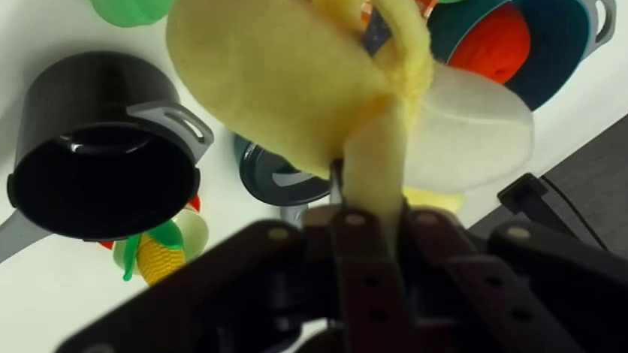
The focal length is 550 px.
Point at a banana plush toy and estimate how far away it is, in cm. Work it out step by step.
Position in the image: (424, 127)
Opposite edges: (268, 150), (420, 15)
Size in the image = √((420 - 268)² + (150 - 15)²) = 203 px
Actual size ≈ 5.9 cm
Distance from the camera = focal length × actual size / size in the image = 550 × 5.9 / 203 = 16.0 cm
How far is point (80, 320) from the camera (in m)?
0.576
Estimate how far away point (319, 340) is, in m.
0.093
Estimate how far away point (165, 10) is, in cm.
31.9
